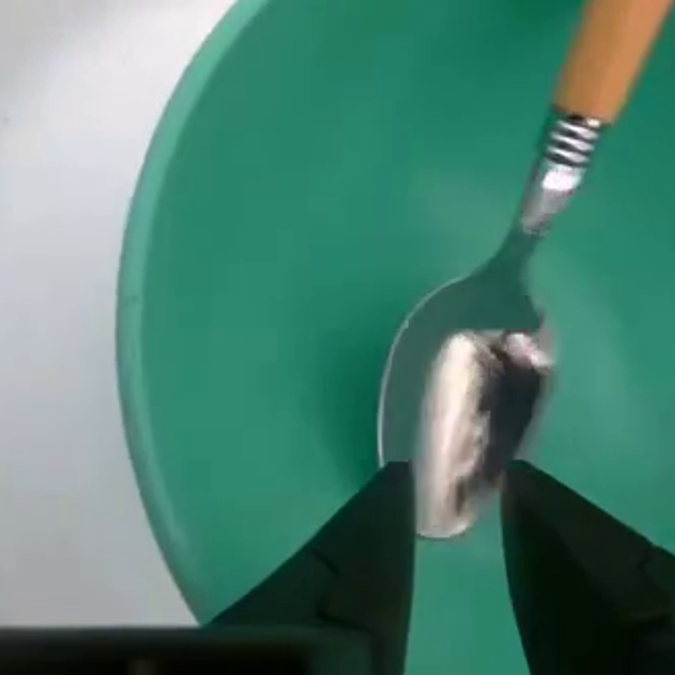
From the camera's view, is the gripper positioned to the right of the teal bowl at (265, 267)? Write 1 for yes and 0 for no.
1

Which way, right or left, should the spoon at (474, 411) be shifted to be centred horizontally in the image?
left

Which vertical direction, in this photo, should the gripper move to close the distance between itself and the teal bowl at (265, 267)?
up

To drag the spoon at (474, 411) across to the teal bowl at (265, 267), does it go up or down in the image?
up

